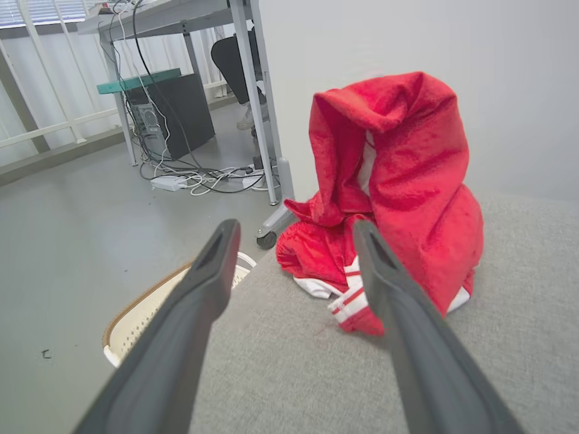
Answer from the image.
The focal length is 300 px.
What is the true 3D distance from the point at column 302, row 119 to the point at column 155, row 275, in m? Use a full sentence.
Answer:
distance from the point at column 302, row 119 to the point at column 155, row 275 is roughly 0.700 meters
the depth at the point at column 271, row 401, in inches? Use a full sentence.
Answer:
Looking through the camera, the point at column 271, row 401 is about 8.5 inches away.
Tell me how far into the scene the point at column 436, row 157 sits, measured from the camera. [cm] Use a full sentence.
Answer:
The depth of the point at column 436, row 157 is 22.5 centimeters.
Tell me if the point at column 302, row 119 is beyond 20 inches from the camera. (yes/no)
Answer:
yes
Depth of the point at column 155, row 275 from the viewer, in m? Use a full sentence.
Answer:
The point at column 155, row 275 appears at a camera distance of 1.009 meters.
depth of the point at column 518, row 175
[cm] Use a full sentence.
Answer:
The camera is separated from the point at column 518, row 175 by 61.1 centimeters.
